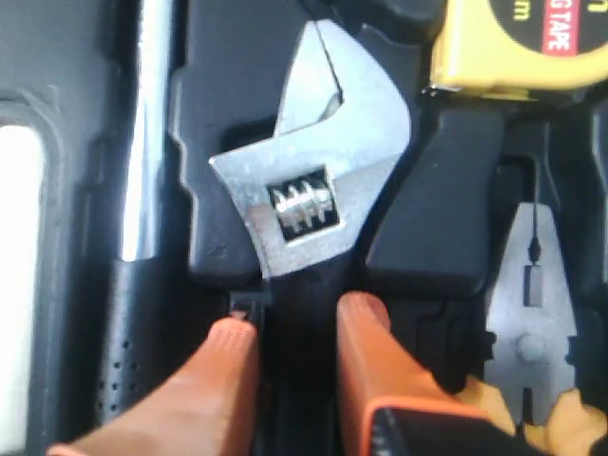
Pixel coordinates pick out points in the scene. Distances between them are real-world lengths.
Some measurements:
From point <430, 115> to point <458, 289> it is 4.2 cm.
The camera sees point <430, 115> at a depth of 11.2 cm.
The Euclidean distance from point <199, 72> to point <493, 56> measures 6.6 cm.
